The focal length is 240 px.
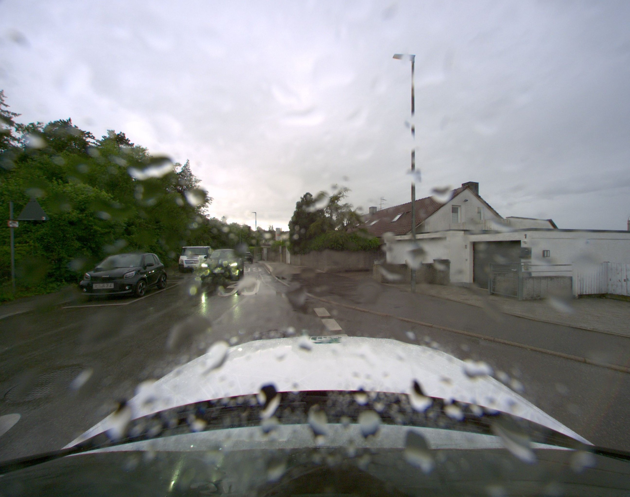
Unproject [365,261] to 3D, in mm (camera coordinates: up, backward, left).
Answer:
(-1013, -16143, -3159)

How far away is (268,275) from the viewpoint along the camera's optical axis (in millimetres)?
14258

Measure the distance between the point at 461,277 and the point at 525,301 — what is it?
4.76 metres

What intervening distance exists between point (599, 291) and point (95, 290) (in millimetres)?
15981

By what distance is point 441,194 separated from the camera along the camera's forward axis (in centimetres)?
2095

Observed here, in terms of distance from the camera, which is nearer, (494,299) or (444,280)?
(494,299)

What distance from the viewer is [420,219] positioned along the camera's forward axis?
17.4 meters

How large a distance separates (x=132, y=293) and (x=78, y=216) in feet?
16.2

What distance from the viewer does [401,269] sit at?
10810mm

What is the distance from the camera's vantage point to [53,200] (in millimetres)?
9465

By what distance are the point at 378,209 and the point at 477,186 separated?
1429 cm

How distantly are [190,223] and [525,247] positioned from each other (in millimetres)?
22367

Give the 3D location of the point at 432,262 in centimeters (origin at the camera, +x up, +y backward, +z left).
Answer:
(-80, -1278, -613)

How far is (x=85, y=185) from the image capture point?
11.4 m

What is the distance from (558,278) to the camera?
7341 mm

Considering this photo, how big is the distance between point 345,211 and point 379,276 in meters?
6.47

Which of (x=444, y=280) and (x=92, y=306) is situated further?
(x=444, y=280)

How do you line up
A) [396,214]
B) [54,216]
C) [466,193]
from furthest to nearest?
[396,214], [466,193], [54,216]

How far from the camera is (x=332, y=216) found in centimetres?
1626

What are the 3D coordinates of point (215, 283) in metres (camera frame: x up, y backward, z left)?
(-1.79, -11.83, 5.22)

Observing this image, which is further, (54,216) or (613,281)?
(54,216)

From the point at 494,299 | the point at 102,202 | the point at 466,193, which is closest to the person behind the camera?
the point at 494,299

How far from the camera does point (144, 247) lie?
15655 millimetres
